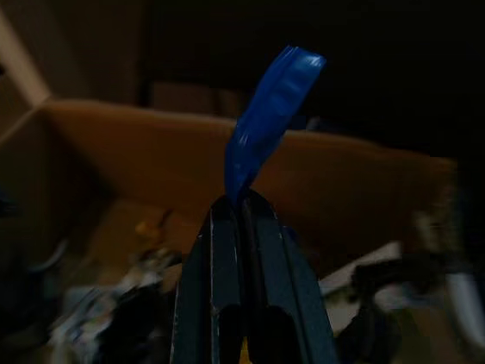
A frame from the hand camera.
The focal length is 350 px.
Q: Where along the depth axis is the blue strip, counting from the camera?
A: 10 centimeters
Q: real length of the blue strip?
A: 5 centimeters
